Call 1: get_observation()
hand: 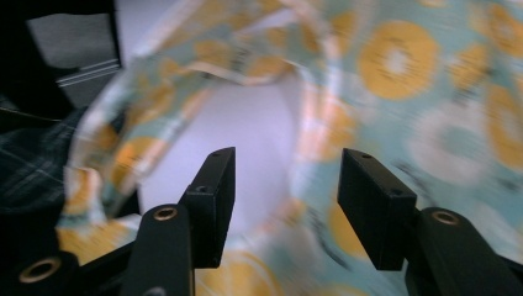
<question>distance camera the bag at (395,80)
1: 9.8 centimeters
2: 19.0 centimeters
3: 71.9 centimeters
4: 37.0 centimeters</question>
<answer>2</answer>
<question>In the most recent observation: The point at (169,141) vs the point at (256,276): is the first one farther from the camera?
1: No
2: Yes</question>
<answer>2</answer>
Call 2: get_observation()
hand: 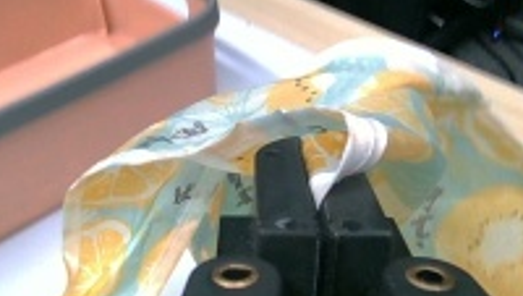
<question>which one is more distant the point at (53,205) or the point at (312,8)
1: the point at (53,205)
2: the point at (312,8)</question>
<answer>2</answer>
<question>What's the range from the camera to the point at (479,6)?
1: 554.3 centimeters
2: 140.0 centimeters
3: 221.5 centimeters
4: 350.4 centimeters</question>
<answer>2</answer>
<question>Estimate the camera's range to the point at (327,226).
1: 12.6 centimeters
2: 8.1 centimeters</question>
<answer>2</answer>
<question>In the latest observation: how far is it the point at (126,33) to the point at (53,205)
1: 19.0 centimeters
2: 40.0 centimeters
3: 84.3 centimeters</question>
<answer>1</answer>
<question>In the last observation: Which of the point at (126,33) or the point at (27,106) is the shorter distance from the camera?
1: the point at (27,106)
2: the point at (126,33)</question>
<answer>1</answer>
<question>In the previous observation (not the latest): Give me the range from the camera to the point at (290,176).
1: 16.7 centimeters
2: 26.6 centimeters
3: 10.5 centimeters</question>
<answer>1</answer>
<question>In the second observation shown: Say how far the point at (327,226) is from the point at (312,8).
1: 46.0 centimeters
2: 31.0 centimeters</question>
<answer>1</answer>
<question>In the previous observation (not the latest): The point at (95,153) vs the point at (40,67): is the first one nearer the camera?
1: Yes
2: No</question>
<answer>1</answer>
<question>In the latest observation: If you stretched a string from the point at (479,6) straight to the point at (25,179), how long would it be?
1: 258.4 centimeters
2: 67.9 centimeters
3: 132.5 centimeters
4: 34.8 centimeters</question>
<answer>3</answer>
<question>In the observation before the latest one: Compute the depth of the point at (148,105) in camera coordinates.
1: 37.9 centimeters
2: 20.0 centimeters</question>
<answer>2</answer>
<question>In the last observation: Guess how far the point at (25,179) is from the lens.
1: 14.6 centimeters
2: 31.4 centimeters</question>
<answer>2</answer>
